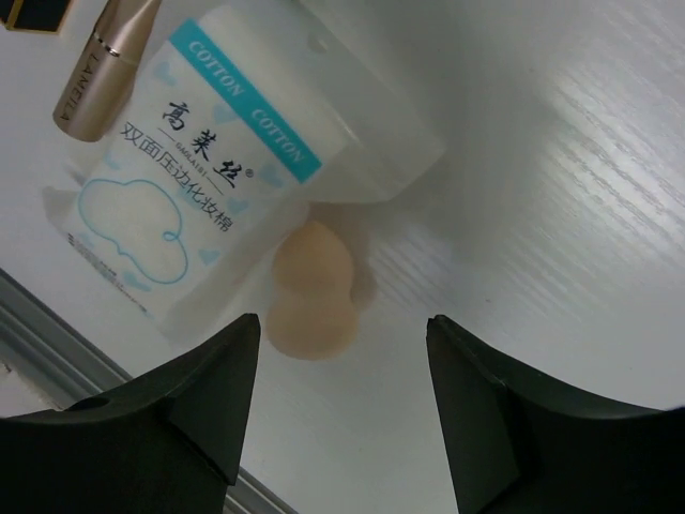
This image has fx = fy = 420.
Operator: The rose-gold lipstick tube doesn't move. Which way, right or left, does the peach egg-shaped sponge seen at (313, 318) need to travel in the image to reach it?
Robot: left
Operator: To place the peach egg-shaped sponge at the rose-gold lipstick tube, would a person move it down or up in the picture?
Robot: up
Operator: Moving 4 cm along the pointing direction, do the gripper's fingertips overshoot the rose-gold lipstick tube? Reply YES or NO.
Robot: NO
